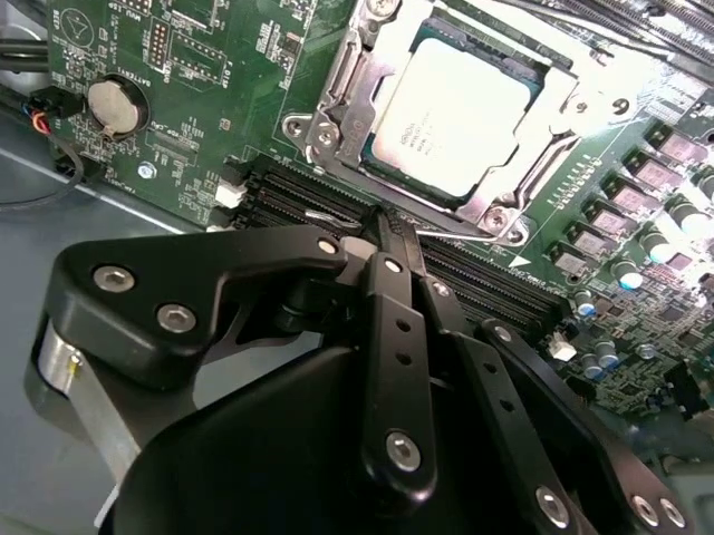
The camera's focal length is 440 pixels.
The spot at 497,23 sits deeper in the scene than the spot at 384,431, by 65 mm.
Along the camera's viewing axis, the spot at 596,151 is 150 mm out.
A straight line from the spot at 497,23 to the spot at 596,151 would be 55 mm long.
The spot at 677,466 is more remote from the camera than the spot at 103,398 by 104 mm.
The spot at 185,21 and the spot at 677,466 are 247 mm apart.
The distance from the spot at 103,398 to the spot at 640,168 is 162 mm.
